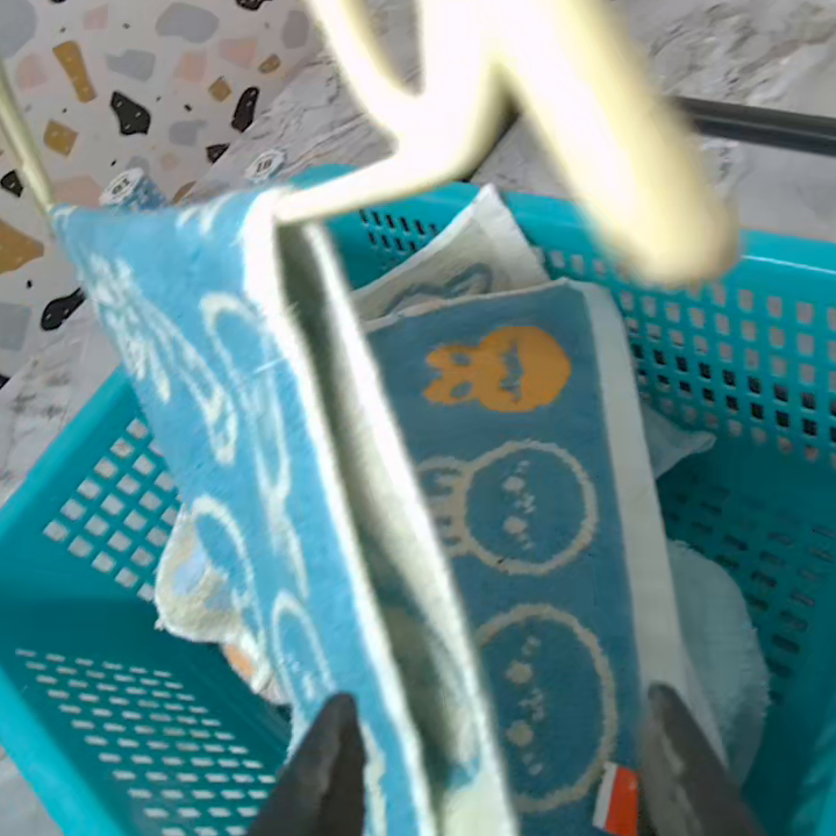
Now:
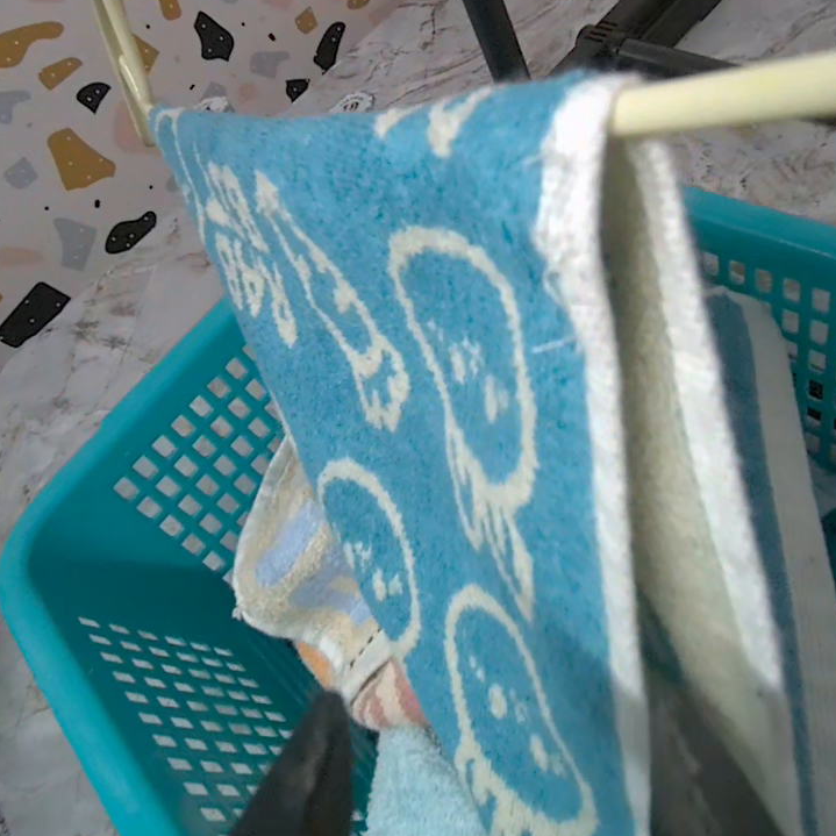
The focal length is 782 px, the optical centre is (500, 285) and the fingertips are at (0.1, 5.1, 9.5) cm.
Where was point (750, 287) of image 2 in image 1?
[591, 276]
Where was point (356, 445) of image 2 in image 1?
[210, 483]
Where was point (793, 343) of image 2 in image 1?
[631, 319]
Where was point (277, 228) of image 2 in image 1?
[139, 303]
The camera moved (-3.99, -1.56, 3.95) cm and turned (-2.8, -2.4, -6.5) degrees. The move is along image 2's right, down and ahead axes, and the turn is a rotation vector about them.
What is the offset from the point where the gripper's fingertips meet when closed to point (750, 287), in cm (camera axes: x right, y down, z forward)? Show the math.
Same point in image 1: (591, 276)
Lens distortion: small
Without the rotation = (591, 276) rotated by (2.8, 2.4, 6.5) degrees = (627, 250)
Shift in x = 627 − 750 = -123 px
Pixels from centre = 627 − 500 = 127 px
Depth = (focal length × move right − pixels from centre × move ahead) ÷ shift = (782 × (-3.99) − 127 × 3.95) ÷ (-123) = (-3120.18 − 501.65) ÷ (-123) = -3621.83 ÷ (-123) = 29.4 cm
Right of the camera = (x − centre x) × depth ÷ focal length = (750 − 500) × 29.4 ÷ 782 = 9.4 cm
Down from the camera = (y − centre y) × depth ÷ focal length = (287 − 285) × 29.4 ÷ 782 = 0.1 cm
Offset = (right, down, depth) − fingertips = (9.4, 0.1, 29.4) − (0.1, 5.1, 9.5) = (9.3, -5.0, 19.9) cm
Would the fingertips close on that exact spot? no
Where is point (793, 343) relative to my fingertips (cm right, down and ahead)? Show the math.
Same point in image 1: (631, 319)
Lens distortion: small
Without the rotation = (631, 319) rotated by (2.8, 2.4, 6.5) degrees = (662, 298)
Shift in x = 662 − 793 = -131 px
Pixels from centre = 662 − 500 = 162 px
Depth = (focal length × move right − pixels from centre × move ahead) ÷ shift = (782 × (-3.99) − 162 × 3.95) ÷ (-131) = (-3120.18 − 639.9) ÷ (-131) = -3760.08 ÷ (-131) = 28.7 cm
Right of the camera = (x − centre x) × depth ÷ focal length = (793 − 500) × 28.7 ÷ 782 = 10.8 cm
Down from the camera = (y − centre y) × depth ÷ focal length = (343 − 285) × 28.7 ÷ 782 = 2.1 cm
Offset = (right, down, depth) − fingertips = (10.8, 2.1, 28.7) − (0.1, 5.1, 9.5) = (10.7, -3.0, 19.2) cm
Would the fingertips close on that exact spot? no
